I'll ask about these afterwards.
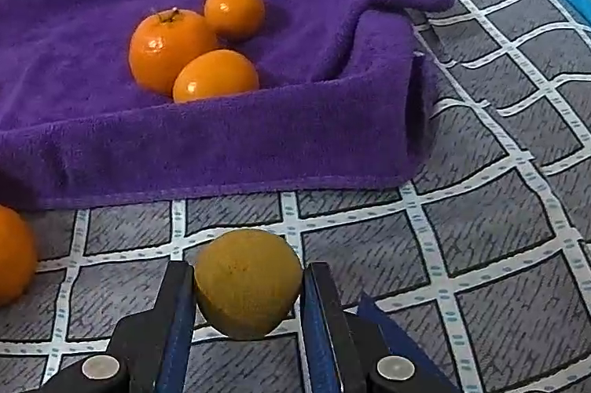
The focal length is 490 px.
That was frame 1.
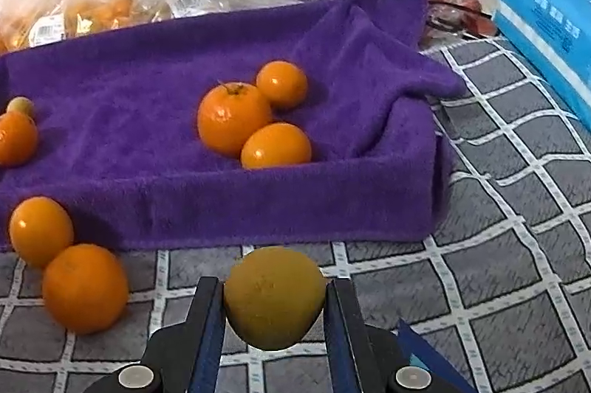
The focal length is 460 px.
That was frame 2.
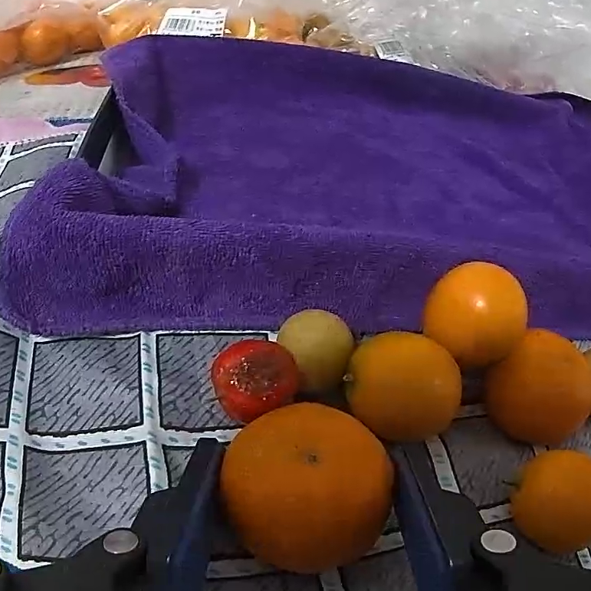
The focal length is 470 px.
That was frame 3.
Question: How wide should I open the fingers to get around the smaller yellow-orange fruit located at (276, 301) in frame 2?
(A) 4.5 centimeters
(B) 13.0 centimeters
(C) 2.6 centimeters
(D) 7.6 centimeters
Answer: C

